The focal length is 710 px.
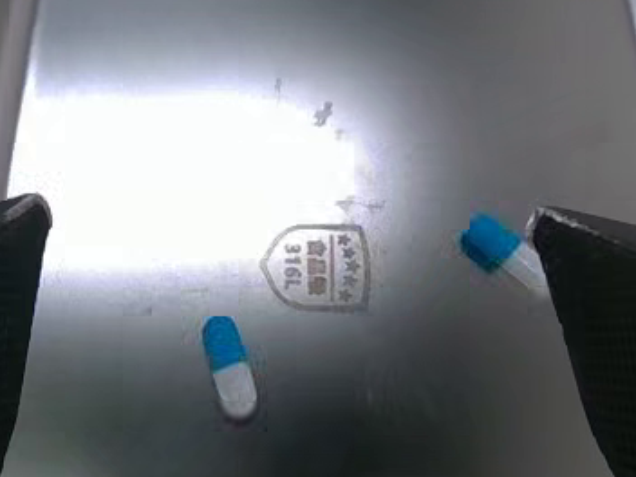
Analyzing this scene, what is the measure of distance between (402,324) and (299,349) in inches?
0.92

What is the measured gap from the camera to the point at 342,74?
0.178 meters

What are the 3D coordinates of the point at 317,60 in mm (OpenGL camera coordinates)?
(0, 46, -178)

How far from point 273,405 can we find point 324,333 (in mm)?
19

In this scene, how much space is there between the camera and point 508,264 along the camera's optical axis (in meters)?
0.166

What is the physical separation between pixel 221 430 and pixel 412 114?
8.8 cm

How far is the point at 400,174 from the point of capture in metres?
0.171

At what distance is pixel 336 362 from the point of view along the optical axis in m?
0.156

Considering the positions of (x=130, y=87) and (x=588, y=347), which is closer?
(x=588, y=347)

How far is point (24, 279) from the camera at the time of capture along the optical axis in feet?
0.282

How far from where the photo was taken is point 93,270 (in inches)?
6.07

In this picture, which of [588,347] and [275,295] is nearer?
[588,347]

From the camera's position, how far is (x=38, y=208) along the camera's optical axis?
0.092 meters

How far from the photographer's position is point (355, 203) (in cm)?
16.8

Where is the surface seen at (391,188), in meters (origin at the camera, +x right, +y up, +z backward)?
(0.017, 0.012, -0.170)

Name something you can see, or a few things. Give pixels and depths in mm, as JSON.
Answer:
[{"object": "blue-white capsule", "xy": [230, 367], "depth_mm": 149}]

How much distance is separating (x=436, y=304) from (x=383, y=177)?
3.2 centimetres
